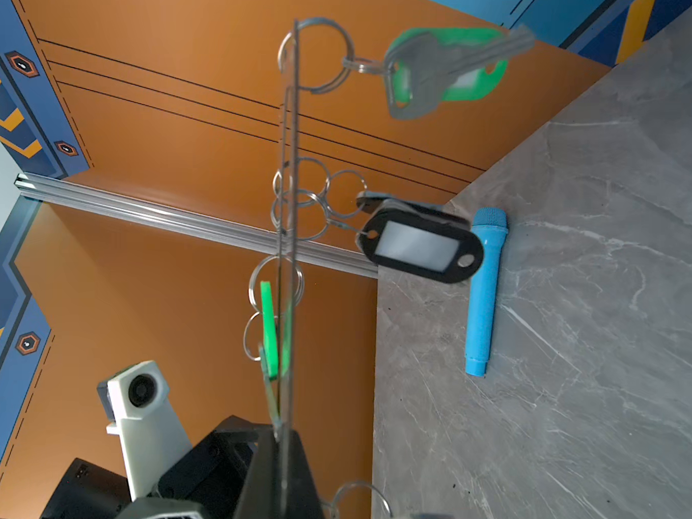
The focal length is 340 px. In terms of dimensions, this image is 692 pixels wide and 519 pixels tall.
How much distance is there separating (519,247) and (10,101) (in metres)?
0.88

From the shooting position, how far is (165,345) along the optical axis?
72.9 centimetres

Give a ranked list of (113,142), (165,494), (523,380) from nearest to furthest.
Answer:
(165,494) → (523,380) → (113,142)

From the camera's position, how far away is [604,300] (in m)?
0.43

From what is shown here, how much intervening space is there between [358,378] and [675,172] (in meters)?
0.67

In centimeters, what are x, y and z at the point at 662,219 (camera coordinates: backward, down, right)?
(-39.9, -3.7, 29.8)

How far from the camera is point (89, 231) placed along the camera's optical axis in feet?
2.41

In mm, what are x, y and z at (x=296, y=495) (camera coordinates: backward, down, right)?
(-70, 45, -11)

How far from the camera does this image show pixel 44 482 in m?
0.56

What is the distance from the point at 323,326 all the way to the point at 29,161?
2.598 feet

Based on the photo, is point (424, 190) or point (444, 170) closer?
point (444, 170)

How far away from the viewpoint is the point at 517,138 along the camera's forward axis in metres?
0.58

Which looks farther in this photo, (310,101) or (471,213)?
(471,213)

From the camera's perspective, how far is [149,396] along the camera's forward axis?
231 mm

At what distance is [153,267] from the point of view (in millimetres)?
772

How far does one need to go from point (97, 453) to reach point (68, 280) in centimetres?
35.8

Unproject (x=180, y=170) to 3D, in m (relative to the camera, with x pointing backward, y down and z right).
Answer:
(-0.676, -0.178, -0.356)

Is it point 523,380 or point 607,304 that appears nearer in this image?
point 607,304

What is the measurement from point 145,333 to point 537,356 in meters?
0.73

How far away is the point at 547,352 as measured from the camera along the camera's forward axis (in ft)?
1.57

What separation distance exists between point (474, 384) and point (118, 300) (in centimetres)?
73.7

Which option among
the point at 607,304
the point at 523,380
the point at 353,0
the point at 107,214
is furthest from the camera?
the point at 107,214

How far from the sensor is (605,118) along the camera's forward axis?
1.553 feet
